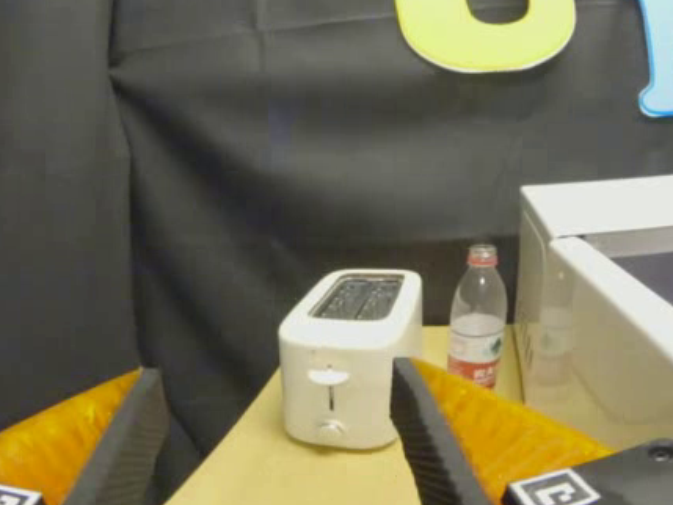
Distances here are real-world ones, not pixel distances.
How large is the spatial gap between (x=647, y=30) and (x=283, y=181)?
2.325ft

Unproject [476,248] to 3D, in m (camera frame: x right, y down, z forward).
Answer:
(0.162, 0.000, 0.571)

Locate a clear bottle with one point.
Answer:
(477, 316)

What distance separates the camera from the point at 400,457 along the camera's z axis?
0.52m

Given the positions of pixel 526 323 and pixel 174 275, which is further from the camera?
pixel 174 275

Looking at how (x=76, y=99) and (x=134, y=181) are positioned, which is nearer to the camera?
(x=76, y=99)

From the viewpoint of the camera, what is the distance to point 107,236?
2.551 ft

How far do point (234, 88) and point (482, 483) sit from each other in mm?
794

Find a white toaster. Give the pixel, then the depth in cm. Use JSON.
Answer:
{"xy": [349, 355], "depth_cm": 48.4}

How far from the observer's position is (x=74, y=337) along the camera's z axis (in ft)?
2.34

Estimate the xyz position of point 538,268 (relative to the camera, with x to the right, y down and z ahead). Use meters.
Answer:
(0.223, 0.030, 0.526)

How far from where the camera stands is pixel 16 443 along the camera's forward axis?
0.315 feet

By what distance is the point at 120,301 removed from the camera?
80.8 cm

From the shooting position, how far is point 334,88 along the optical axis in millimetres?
758

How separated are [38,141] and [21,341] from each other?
1.114ft

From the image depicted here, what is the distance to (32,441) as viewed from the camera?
98 millimetres

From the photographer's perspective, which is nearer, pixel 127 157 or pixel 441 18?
pixel 441 18

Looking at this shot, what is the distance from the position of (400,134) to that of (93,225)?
52.6cm

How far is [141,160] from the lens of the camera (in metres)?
0.82
